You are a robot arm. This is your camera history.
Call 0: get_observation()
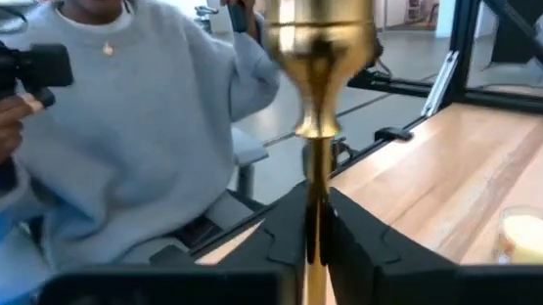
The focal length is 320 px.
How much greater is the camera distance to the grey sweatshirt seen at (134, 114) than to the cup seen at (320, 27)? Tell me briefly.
41.9 cm more distance.
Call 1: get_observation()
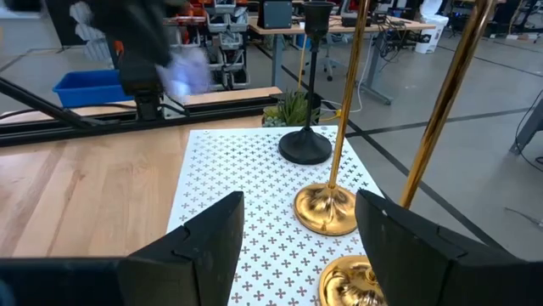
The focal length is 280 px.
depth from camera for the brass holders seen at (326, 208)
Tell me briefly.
25.4 cm, roughly.
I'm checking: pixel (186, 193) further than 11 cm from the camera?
Yep
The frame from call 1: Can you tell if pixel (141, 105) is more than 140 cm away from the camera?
Nope
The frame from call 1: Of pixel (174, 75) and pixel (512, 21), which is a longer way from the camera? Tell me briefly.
That's pixel (512, 21).
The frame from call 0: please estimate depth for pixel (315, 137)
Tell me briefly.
Looks like 8.7 cm.
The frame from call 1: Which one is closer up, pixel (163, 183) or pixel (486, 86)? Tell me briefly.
It looks like pixel (163, 183) is nearer.
